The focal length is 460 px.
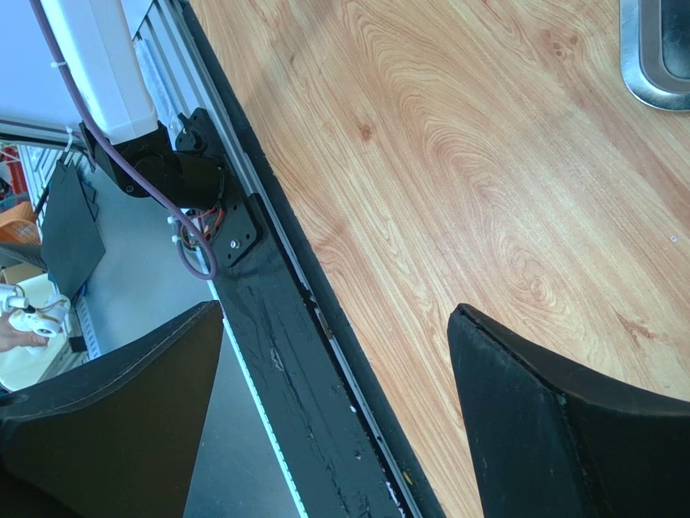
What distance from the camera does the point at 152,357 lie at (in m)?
0.098

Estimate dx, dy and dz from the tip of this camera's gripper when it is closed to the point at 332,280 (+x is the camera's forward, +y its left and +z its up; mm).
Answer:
(304, 8, -5)

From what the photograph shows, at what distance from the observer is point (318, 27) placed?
45.8 cm

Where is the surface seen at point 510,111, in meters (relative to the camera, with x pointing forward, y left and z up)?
(0.342, -0.122, 0.108)

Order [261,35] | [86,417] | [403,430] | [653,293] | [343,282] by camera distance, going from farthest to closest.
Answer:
[261,35]
[343,282]
[403,430]
[653,293]
[86,417]

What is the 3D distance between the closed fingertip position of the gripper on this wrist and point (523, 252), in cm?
23.2

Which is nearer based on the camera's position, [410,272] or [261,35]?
[410,272]

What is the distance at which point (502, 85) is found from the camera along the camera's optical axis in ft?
1.131

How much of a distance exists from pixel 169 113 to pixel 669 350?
61.1cm

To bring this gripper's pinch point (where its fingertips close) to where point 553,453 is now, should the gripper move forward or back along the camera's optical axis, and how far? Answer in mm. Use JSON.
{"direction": "back", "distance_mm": 72}

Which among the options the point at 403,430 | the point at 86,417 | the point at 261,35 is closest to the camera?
the point at 86,417

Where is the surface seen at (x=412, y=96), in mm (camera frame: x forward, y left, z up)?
(392, -57, 138)

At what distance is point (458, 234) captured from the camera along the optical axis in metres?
0.371

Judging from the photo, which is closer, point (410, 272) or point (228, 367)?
point (410, 272)

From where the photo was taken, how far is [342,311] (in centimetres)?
44.6

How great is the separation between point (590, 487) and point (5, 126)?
0.877 m

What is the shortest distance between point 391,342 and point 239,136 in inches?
11.83

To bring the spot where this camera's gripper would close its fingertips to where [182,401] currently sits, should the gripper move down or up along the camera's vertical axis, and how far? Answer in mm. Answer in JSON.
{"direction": "down", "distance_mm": 19}

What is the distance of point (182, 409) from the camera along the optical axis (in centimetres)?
11.4

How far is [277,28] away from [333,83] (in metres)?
0.111

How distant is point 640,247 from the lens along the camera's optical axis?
0.964 feet

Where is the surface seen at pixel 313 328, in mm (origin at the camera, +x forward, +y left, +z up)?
(470, 33, -70)

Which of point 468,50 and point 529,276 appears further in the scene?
point 468,50

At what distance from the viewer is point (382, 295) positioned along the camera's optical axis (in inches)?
16.46

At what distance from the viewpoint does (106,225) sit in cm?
75.3

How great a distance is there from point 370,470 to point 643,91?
367 millimetres

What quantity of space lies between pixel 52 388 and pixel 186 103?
58.9 cm
